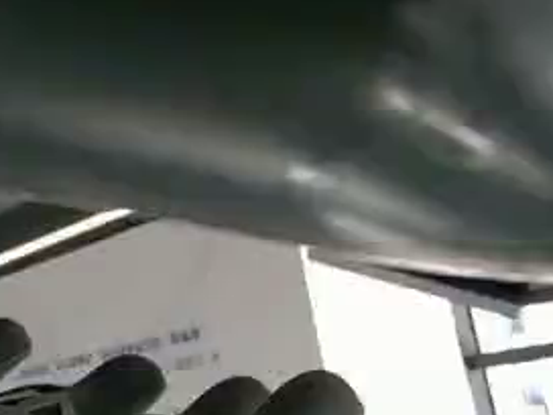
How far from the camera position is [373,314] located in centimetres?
346.5

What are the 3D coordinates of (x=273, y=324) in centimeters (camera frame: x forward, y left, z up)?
(324.4, 2.3, -42.2)

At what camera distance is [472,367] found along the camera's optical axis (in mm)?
3975

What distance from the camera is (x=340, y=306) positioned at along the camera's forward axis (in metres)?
3.291

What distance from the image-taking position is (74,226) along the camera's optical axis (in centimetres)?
392.2

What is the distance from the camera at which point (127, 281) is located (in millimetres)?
3689

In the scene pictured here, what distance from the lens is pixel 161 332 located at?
3.560 meters

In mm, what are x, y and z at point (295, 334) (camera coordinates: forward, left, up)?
(3187, -55, -449)

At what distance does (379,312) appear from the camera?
11.486 ft

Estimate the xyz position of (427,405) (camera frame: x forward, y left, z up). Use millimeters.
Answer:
(3590, -568, -769)

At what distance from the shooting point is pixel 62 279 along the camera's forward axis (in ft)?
12.918

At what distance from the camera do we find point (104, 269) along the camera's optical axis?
3785 mm
